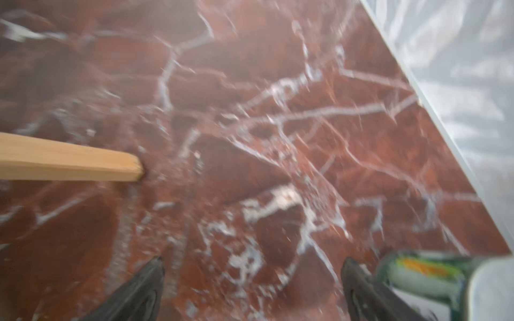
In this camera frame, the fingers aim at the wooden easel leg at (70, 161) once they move up.
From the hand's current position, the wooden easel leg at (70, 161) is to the left.
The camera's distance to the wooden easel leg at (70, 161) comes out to 11.1cm.
